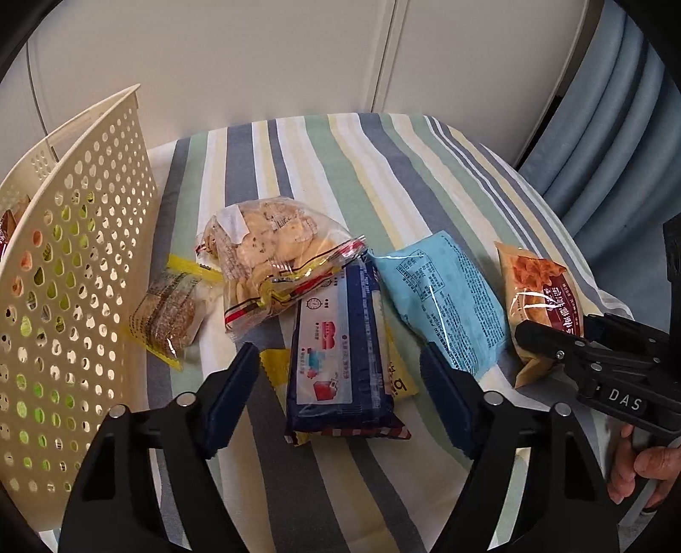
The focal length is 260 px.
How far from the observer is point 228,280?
0.113m

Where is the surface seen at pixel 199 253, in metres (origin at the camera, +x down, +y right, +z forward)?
(-0.019, -0.097, 0.167)

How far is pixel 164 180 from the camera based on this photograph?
0.201 metres

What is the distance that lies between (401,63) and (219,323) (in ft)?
1.170

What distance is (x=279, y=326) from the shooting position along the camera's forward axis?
0.493 feet

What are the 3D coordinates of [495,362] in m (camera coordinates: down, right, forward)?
(0.057, 0.108, 0.150)

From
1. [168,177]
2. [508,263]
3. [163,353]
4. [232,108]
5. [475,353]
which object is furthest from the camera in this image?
[232,108]

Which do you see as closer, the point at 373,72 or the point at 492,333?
the point at 492,333

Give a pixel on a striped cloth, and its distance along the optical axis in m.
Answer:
(340, 169), 0.236 m

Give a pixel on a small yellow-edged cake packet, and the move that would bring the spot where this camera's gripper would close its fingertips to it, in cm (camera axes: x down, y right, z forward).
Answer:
(169, 314), offset (-1.6, -9.0, -1.1)

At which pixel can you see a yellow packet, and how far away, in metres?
(276, 370), 0.135 metres

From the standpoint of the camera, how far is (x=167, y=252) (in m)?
0.164

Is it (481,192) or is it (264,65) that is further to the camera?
(481,192)

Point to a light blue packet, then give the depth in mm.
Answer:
(442, 289), 142 mm

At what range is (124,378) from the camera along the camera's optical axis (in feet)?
0.355

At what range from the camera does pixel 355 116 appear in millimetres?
289

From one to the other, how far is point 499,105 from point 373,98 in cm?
26.3

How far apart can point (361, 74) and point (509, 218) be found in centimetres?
24.8

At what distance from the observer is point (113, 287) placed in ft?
0.363

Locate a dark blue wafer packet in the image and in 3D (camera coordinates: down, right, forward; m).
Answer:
(340,353), at (0.032, 0.002, 0.112)

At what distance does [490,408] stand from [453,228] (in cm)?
18.4

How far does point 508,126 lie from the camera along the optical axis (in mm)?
380

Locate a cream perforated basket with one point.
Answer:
(84, 255)
